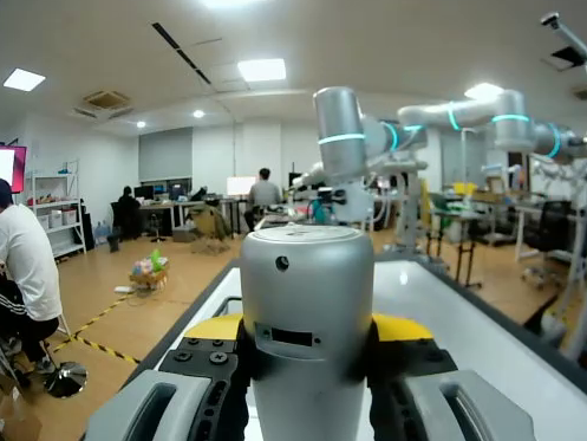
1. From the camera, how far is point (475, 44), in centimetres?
171.2 centimetres
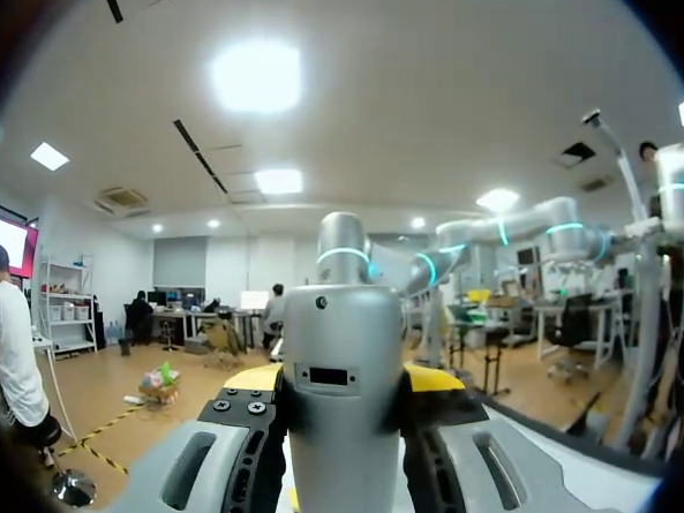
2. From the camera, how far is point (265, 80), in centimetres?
137.9 centimetres
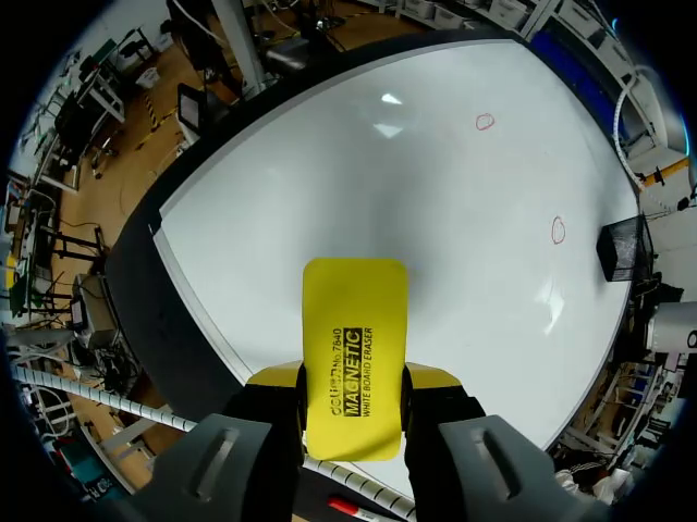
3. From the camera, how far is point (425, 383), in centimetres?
7.8 centimetres
